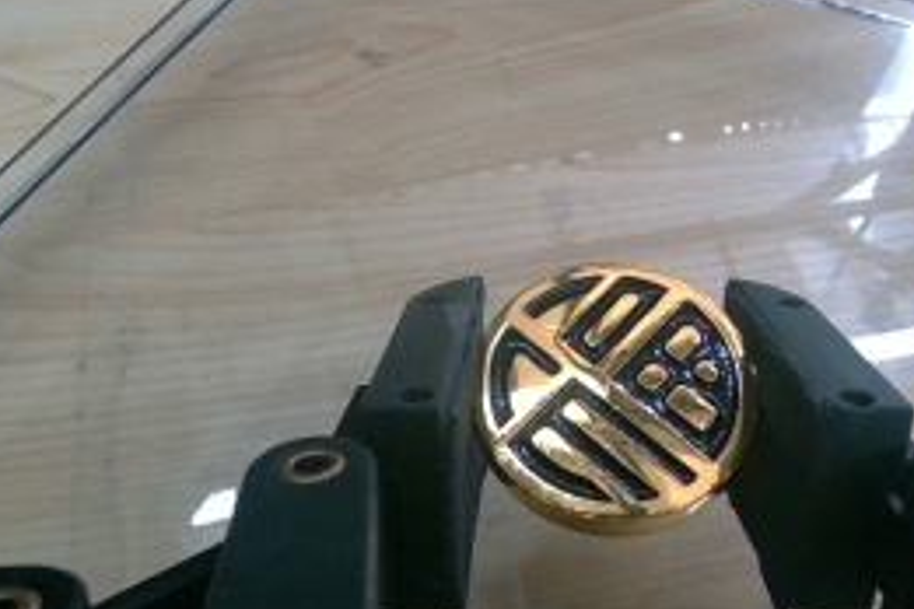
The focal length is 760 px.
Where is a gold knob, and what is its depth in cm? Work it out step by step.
Position in the image: (611, 397)
Edges: (614, 267), (614, 533)
Apparent size = 533 - 267 = 266 px
Real size ≈ 3.3 cm
Depth = focal length · real size / apparent size = 760 · 3.3 / 266 = 9.4 cm
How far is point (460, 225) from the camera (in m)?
0.165
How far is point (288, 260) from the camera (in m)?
0.160
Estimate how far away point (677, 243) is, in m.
0.162
